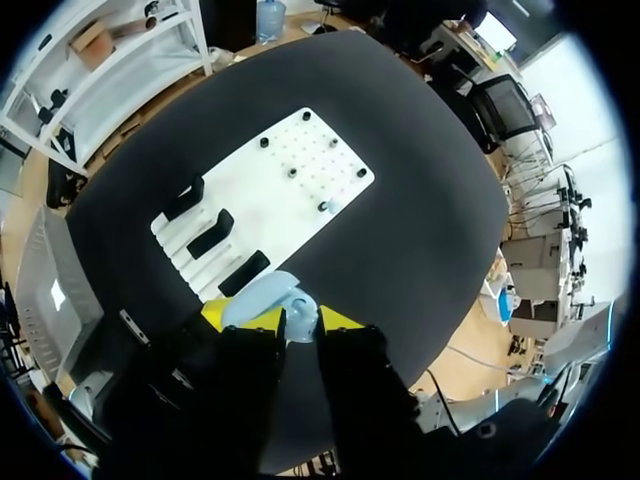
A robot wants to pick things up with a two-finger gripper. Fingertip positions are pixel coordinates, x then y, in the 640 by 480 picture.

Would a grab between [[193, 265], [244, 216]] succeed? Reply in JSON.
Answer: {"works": true}

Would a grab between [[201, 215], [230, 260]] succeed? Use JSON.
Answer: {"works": true}

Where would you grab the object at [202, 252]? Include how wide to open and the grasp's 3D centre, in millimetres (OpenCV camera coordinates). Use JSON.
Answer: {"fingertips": [[205, 225], [226, 250]], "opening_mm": 43, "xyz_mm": [-114, 6, 244]}

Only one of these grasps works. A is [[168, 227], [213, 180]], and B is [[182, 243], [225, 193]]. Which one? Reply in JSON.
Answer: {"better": "A", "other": "misses"}

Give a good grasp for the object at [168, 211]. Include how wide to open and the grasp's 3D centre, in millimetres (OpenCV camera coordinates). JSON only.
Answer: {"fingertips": [[180, 190], [196, 213]], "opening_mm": 42, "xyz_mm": [-153, -41, 238]}

